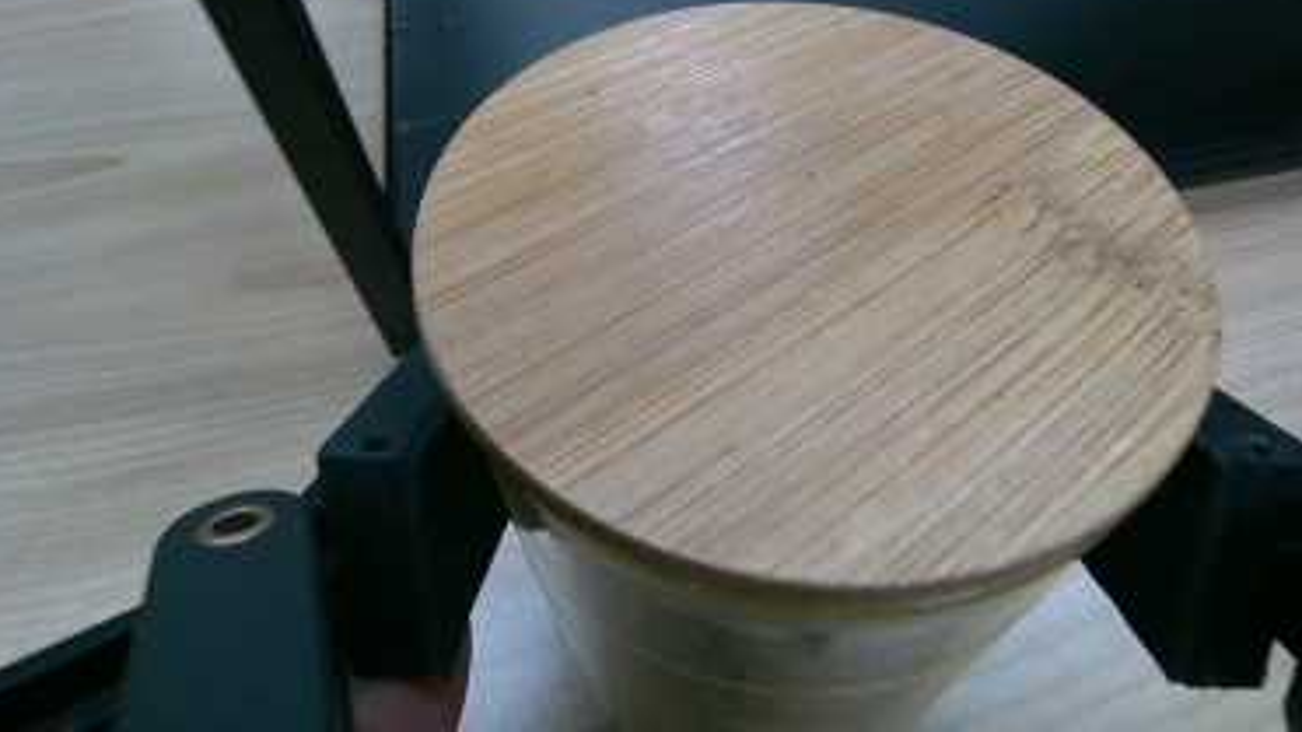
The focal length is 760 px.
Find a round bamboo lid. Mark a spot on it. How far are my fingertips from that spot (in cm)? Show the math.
Where the fingertips would meet: pixel (772, 355), depth ≈ 11.2 cm
Round bamboo lid: pixel (820, 302), depth ≈ 6.2 cm
Forward = object depth - fingertip depth = 6.2 - 11.2 = -5.0 cm
Right of the fingertips ≈ -0.1 cm
Down from the fingertips ≈ -0.7 cm
Straight-line distance = √(forward² + right² + down²) = √((-5.0)² + (-0.1)² + (-0.7)²) = 5.0 cm
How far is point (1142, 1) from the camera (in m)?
0.25
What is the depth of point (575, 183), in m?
0.07
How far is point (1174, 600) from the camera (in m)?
0.07
